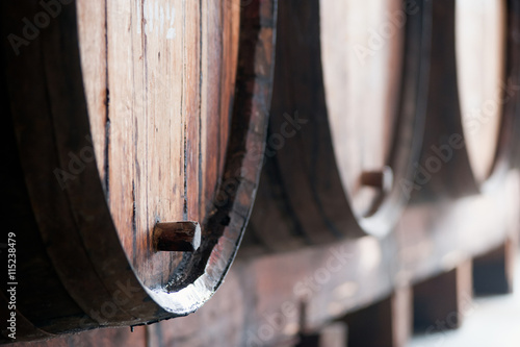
**Question:** What's the length of the vector from the wooden bung peg at (177, 237) to the point at (126, 54)?
**Answer:** 0.27 m

**Question:** In this picture, how far from the camera is the wooden bung peg at (177, 237)?
**Answer:** 1.55 m

**Question:** What's the distance between the point at (50, 151) and the point at (316, 16)?
**Answer:** 0.72 m

